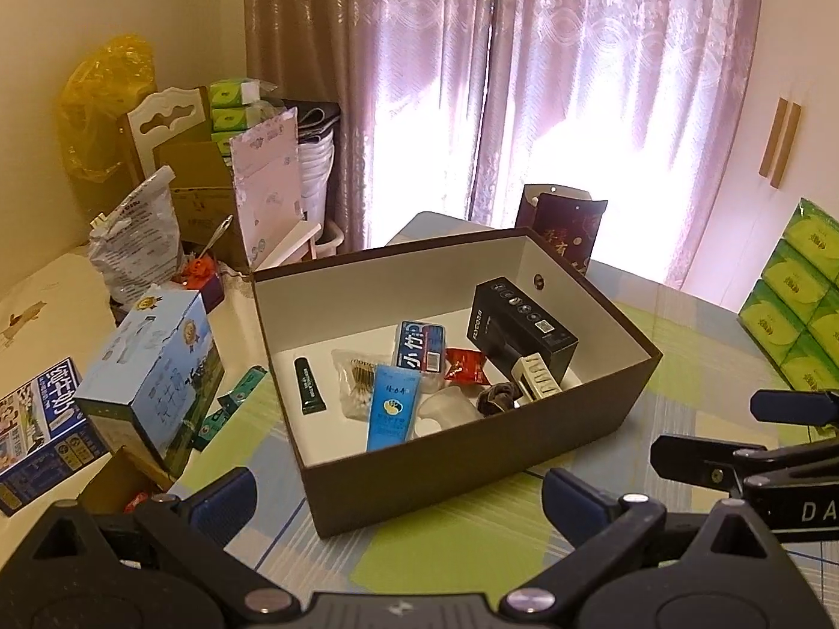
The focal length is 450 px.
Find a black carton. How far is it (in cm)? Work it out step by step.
Position in the image: (511, 327)
Edges: (473, 300), (563, 375)
Span in pixels = √((563 - 473)² + (375 - 300)²) = 117 px
Real span ≈ 13.4 cm
Distance = focal length · real span / span in pixels = 450 · 13.4 / 117 = 51.5 cm
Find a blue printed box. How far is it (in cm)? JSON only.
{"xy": [148, 392], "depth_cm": 59.0}
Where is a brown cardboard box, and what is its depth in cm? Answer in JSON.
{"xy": [351, 303], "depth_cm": 51.4}
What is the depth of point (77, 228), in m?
1.27
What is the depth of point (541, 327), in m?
0.46
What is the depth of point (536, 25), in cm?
107.0
